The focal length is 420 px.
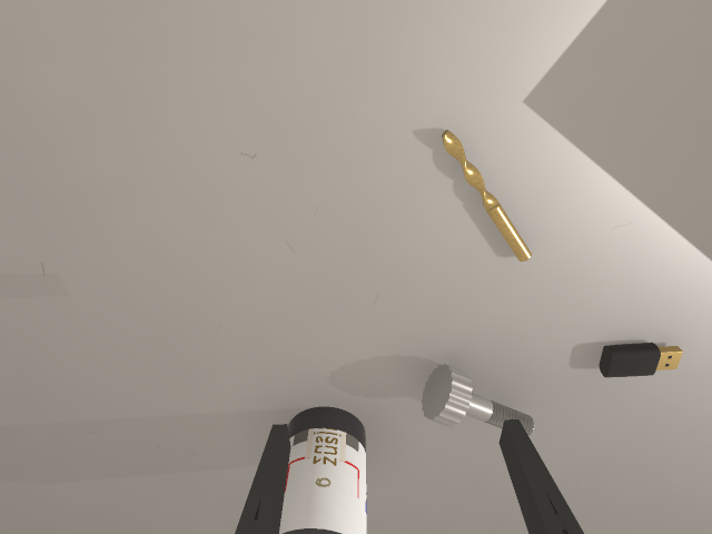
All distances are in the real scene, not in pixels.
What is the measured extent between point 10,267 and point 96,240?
47mm

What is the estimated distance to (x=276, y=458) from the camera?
0.115 m

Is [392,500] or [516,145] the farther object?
[392,500]

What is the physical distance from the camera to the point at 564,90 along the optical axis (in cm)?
15.9

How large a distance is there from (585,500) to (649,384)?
105 mm

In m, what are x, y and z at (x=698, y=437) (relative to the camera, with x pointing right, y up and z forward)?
(0.202, -0.101, 0.251)

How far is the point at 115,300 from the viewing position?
209 mm

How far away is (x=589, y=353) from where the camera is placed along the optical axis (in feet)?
0.725

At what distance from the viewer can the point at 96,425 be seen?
0.253 meters

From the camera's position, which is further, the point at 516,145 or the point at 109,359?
the point at 109,359

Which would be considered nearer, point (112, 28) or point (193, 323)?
point (112, 28)

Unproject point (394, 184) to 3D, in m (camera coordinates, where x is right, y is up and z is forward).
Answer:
(0.016, 0.035, 0.178)

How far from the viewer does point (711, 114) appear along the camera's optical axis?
0.163m

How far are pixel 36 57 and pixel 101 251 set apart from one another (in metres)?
0.081

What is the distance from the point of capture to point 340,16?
0.149 m

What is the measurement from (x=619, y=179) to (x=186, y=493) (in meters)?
0.311

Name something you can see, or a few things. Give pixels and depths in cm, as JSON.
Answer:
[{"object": "plug", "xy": [638, 359], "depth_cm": 21.1}, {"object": "bolt", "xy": [456, 398], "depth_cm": 20.4}, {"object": "bottle", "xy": [325, 474], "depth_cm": 20.6}]

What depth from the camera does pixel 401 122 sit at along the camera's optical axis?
0.166 metres
